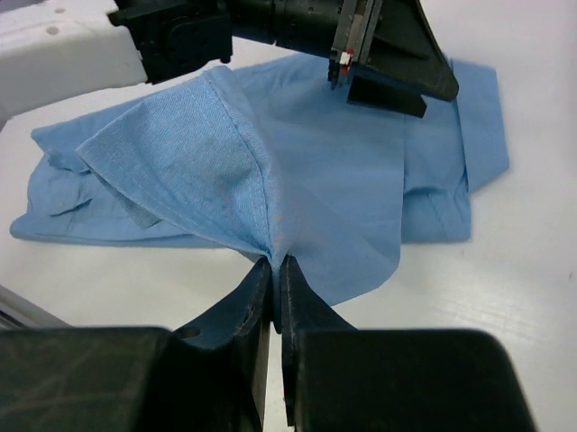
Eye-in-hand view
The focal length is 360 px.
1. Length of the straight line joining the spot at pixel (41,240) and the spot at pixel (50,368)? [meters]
Just about 0.618 metres.
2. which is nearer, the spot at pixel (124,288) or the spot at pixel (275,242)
the spot at pixel (275,242)
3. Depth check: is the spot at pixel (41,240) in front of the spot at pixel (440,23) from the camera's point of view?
No
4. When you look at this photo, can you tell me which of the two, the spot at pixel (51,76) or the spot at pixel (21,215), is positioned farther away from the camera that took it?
Farther: the spot at pixel (21,215)
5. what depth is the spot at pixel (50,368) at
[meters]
Looks like 0.032 metres.
